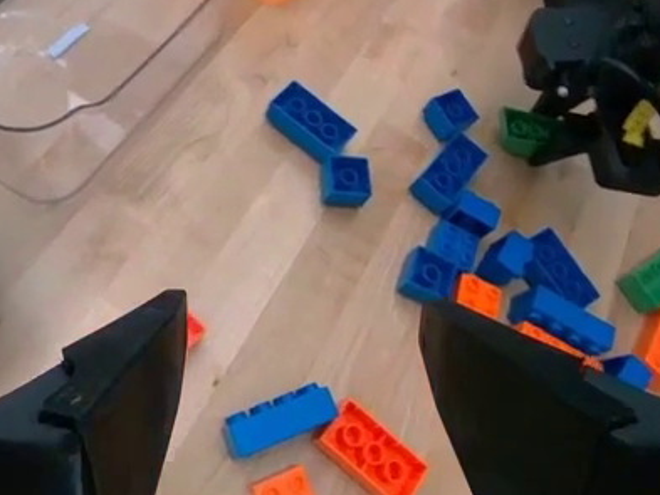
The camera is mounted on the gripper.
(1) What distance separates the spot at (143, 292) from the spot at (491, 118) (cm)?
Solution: 34.2
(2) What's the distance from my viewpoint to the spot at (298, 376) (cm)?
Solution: 35.6
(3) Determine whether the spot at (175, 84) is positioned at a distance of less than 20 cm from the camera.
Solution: no
